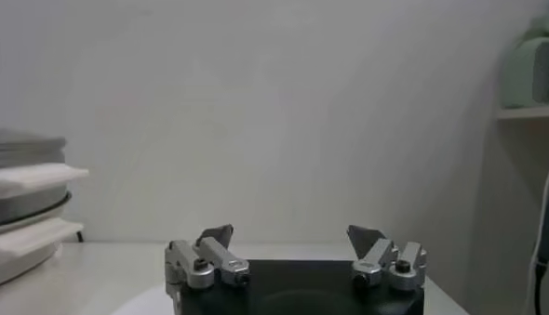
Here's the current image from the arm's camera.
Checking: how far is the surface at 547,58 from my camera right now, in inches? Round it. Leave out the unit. 22
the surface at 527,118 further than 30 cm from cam Yep.
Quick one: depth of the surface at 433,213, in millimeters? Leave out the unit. 659
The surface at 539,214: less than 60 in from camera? Yep.
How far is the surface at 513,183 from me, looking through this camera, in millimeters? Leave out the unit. 656
